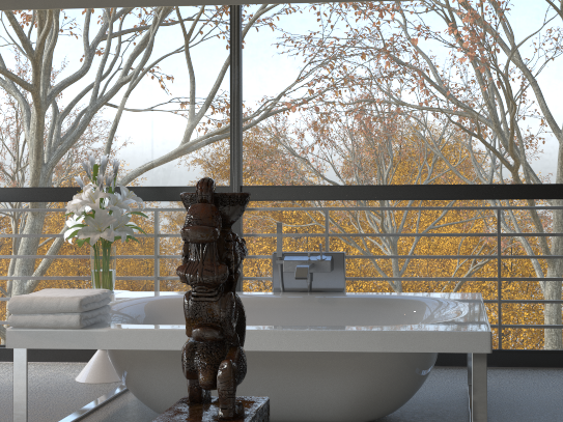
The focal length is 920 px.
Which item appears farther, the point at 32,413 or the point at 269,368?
the point at 32,413

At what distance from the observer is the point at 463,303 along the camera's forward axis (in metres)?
4.39

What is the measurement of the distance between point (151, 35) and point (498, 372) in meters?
14.0

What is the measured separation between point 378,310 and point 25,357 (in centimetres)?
175

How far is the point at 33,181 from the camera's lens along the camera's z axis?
17550mm

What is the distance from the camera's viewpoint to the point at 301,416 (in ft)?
13.3

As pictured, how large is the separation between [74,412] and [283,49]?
12.7 feet

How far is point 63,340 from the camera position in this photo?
12.6ft

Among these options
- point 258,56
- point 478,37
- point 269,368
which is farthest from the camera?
point 478,37

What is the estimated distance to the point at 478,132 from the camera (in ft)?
53.6

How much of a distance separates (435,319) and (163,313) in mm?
1408

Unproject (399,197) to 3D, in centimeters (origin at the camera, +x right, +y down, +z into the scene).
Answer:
(71, -8, 547)

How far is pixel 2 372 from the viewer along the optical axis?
220 inches

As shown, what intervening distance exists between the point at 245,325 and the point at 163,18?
18.4 meters

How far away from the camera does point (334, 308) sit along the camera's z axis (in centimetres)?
477

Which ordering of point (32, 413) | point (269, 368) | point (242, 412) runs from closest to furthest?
1. point (242, 412)
2. point (269, 368)
3. point (32, 413)

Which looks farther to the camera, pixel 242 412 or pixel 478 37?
pixel 478 37

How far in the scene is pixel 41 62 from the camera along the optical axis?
60.2 feet

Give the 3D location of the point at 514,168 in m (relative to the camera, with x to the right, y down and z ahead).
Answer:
(4.47, -0.81, 17.29)

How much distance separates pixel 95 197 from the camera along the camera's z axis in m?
5.25

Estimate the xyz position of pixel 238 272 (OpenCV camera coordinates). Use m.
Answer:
(-0.06, 0.08, 1.26)

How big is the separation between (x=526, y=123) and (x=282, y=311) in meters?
3.21
